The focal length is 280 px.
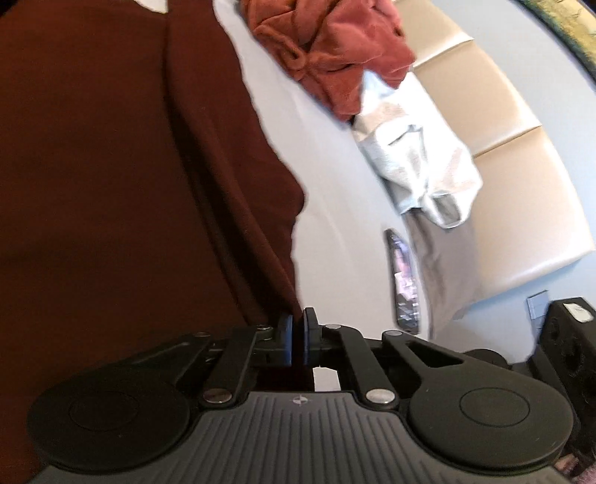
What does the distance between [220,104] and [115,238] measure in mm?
157

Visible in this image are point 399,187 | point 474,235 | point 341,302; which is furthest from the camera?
point 474,235

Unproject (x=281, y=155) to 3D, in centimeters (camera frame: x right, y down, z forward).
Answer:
(-2.1, -10.1, 28.5)

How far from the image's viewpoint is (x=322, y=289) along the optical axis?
0.840 feet

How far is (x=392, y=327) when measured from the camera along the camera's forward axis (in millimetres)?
339

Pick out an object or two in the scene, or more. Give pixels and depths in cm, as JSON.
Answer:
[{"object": "padded cream headboard", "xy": [522, 156], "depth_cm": 70.9}, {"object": "bunched pale grey garment", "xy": [417, 164], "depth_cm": 48.2}, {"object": "crumpled rust-orange fleece garment", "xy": [335, 48], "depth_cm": 35.7}, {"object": "dark phone", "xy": [403, 282], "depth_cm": 40.0}]

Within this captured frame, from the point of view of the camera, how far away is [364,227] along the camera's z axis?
37.5 centimetres

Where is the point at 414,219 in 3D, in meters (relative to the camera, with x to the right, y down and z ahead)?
(0.234, -0.062, 0.540)

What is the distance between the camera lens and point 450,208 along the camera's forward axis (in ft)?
1.668

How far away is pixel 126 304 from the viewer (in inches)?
4.51

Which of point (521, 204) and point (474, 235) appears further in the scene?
point (521, 204)

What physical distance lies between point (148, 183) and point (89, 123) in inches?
2.42

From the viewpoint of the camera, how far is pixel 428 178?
1.653 ft

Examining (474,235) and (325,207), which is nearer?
(325,207)

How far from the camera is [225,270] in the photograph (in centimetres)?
15.9

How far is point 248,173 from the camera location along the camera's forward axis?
213mm

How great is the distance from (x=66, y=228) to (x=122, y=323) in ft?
0.183

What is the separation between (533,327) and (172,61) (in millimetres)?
1231
